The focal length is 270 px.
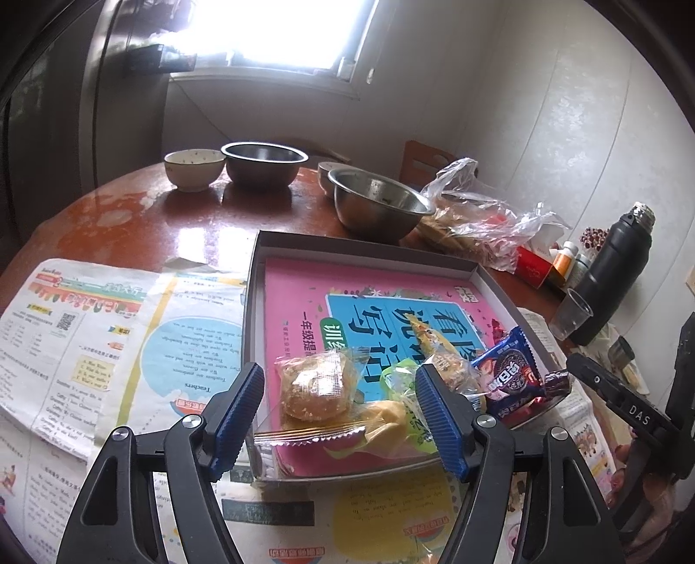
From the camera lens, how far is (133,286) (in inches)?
7.96

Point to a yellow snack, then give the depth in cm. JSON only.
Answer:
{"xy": [382, 423], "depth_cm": 13.8}

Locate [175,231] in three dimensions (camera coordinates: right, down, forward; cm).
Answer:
(-21.1, -8.3, 28.6)

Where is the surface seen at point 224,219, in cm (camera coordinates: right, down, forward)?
(-16.3, -10.8, 33.6)

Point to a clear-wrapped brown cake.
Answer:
[315,385]

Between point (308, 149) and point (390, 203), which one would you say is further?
point (308, 149)

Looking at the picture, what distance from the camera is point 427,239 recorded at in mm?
446

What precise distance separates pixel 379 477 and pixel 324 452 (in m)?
0.054

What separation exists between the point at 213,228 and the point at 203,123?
105.3 cm

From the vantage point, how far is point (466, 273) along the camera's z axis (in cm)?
35.8

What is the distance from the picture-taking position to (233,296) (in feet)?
0.762

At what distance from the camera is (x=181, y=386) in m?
0.153

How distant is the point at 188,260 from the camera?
252 mm

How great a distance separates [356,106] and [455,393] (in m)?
1.349

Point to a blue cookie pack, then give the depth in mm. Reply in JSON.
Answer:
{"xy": [511, 375], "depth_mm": 183}

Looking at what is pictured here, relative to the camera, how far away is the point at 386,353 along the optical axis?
8.64 inches

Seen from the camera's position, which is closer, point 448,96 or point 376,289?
point 376,289

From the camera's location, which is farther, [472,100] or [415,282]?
[472,100]

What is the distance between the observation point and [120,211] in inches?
11.34

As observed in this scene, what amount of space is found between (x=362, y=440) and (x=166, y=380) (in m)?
0.137

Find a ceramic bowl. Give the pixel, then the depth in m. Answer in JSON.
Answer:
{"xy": [194, 167], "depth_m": 0.335}

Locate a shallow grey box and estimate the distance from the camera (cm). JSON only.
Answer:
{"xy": [304, 241], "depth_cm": 27.5}
